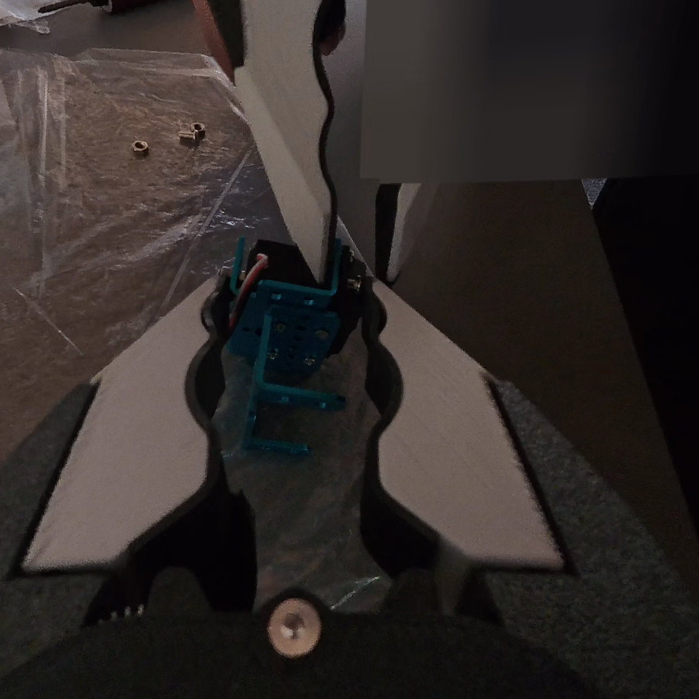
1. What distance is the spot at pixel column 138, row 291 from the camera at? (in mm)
184 mm.
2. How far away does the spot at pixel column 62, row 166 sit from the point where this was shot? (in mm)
200 mm.
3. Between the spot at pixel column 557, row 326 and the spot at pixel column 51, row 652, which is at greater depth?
The spot at pixel column 557, row 326.
